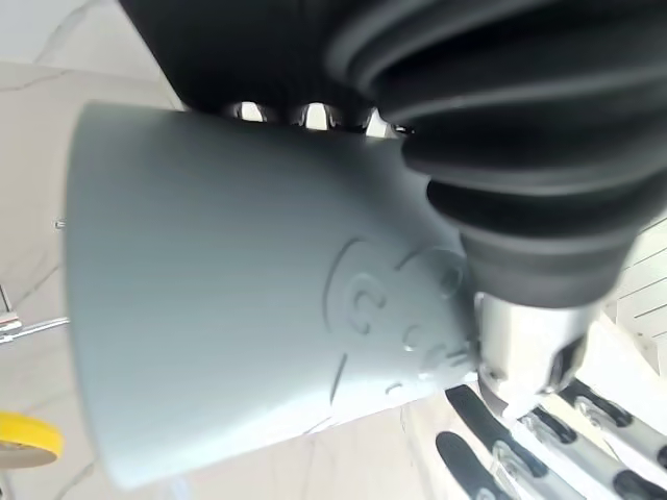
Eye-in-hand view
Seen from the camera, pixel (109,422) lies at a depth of 6.2 cm.
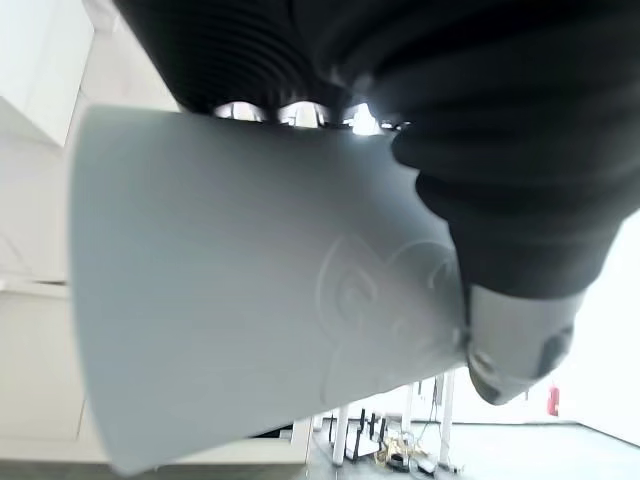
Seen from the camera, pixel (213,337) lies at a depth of 6.9 cm.
